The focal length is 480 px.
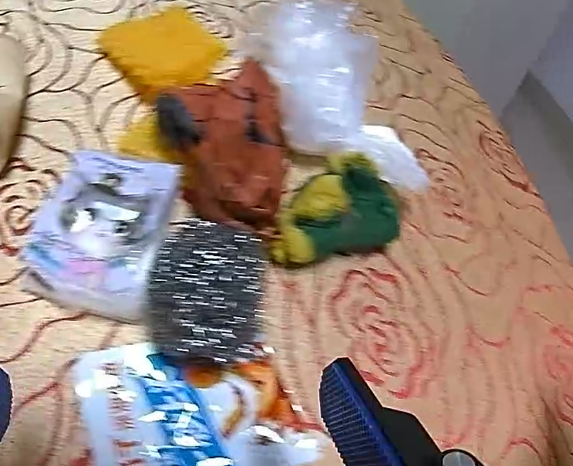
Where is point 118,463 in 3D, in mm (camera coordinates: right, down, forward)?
(-57, 84, 149)

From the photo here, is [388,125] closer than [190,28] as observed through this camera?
No

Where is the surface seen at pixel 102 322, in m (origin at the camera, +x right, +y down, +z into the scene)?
(-0.076, 0.038, 0.185)

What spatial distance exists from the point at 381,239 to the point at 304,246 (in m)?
0.048

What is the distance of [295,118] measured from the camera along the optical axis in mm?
254

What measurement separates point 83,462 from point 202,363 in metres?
0.062

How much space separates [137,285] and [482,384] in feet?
0.595

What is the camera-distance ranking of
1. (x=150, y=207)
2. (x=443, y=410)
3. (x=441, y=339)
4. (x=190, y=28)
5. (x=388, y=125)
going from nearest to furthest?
(x=150, y=207) → (x=443, y=410) → (x=441, y=339) → (x=190, y=28) → (x=388, y=125)

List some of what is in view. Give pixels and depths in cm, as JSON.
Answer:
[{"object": "snack packet", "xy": [170, 434], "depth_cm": 16.3}]

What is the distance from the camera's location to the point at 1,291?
0.175 meters

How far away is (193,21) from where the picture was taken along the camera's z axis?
28.8 centimetres

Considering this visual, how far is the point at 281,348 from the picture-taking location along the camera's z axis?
205mm

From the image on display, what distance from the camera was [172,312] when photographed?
164 mm

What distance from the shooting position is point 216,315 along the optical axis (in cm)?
16.9

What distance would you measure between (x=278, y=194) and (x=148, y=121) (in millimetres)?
83

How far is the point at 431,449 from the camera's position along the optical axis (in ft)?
0.281

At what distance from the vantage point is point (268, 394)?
0.608 ft

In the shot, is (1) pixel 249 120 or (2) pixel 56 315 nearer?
(2) pixel 56 315
